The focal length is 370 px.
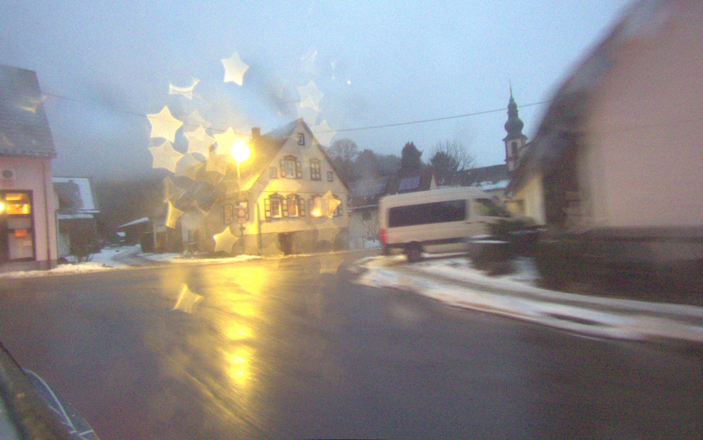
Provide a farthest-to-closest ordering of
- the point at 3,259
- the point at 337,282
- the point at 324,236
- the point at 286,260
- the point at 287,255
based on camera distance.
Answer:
the point at 324,236, the point at 287,255, the point at 286,260, the point at 3,259, the point at 337,282

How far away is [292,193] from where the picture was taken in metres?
26.2

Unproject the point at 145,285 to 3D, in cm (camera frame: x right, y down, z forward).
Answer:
(-593, 191, 1078)

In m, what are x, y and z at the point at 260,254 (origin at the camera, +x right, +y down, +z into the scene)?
(-5.63, 2.26, 24.02)

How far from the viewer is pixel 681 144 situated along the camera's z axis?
6.28m

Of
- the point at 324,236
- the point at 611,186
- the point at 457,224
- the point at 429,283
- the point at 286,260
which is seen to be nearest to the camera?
the point at 611,186

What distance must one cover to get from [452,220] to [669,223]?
7.31 meters

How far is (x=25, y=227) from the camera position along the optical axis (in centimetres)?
1604

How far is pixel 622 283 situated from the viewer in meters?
6.46

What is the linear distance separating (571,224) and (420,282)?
14.5ft

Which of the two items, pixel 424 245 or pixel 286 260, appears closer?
pixel 424 245

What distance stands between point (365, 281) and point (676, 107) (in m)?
7.35

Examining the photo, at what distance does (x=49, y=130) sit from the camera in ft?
57.0

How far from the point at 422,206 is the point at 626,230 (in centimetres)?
754

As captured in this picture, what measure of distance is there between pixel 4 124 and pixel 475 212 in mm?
20530

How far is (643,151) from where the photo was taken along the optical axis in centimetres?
648

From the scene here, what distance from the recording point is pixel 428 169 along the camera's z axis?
5518 centimetres

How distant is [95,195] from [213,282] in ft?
185

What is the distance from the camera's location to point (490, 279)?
8957 mm

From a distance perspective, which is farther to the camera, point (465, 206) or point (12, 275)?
point (12, 275)

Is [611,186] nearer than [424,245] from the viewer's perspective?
Yes

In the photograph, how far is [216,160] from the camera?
3611cm

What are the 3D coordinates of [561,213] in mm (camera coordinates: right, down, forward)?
(6411, -142, 10885)
